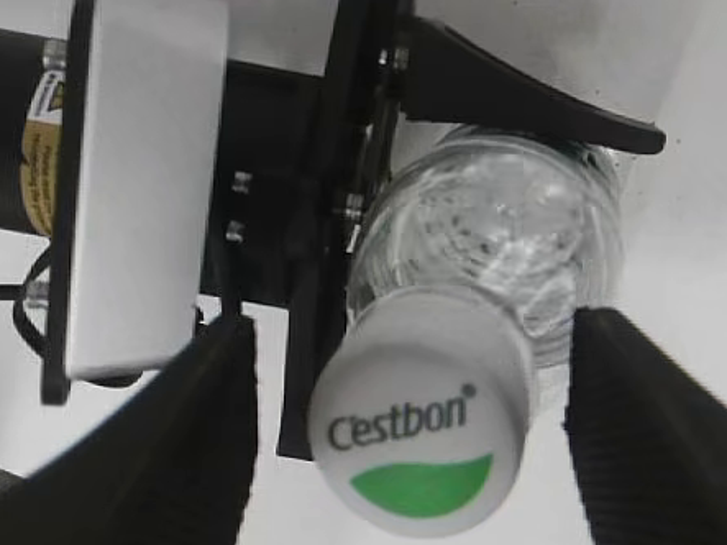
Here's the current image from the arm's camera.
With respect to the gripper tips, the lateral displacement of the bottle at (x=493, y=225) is 1.7 cm to the right.
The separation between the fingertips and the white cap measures 1.0 cm.
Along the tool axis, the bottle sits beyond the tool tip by 5.1 cm.
